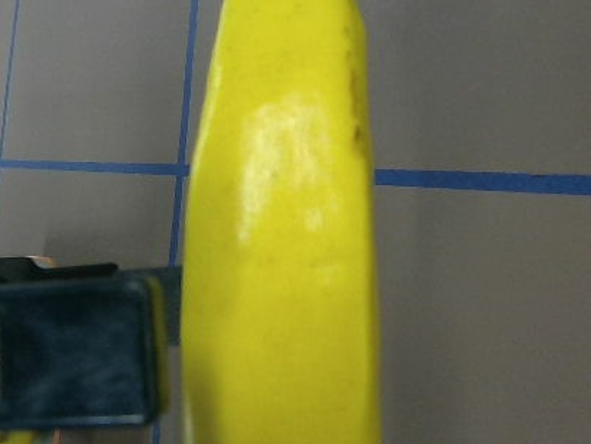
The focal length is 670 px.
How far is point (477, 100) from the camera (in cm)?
37.2
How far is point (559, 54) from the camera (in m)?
0.34
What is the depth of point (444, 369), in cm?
36.7
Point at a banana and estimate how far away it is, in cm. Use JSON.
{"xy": [281, 316], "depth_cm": 10.6}
